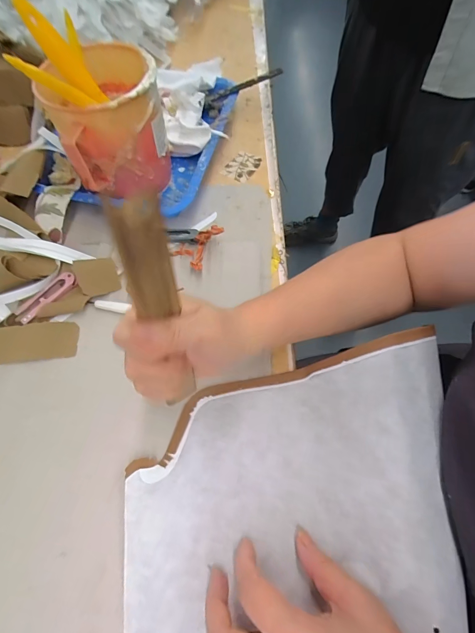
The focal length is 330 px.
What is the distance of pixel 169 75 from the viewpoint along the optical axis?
1.675 ft

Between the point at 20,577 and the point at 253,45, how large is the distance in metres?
0.78

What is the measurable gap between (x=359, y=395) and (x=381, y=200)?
24.83 inches

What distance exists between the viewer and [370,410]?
0.26 meters

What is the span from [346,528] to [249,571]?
8.1 cm

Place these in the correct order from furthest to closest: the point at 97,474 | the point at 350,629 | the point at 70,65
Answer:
the point at 70,65, the point at 97,474, the point at 350,629

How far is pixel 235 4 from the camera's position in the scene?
2.139 feet

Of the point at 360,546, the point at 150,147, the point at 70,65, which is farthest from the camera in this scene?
the point at 150,147

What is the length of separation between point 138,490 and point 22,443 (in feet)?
0.37

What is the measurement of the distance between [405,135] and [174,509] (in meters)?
0.71

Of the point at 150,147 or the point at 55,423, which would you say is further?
the point at 150,147

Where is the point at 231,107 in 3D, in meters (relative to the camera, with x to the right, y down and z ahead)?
(-0.009, -0.296, 0.472)

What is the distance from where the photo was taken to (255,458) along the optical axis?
283 mm

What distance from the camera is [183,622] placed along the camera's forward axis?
0.772 feet

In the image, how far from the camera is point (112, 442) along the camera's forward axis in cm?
29.4

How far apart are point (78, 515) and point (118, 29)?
2.071ft

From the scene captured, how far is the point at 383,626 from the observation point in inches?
7.64

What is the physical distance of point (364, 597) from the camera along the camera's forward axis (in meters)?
0.21

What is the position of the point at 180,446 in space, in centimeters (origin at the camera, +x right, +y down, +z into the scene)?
(-4.9, 11.3, 28.8)

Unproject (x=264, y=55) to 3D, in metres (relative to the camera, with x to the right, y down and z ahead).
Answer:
(0.045, -0.441, 0.564)

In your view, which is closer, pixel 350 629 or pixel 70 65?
pixel 350 629

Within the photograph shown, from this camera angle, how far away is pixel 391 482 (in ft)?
0.80
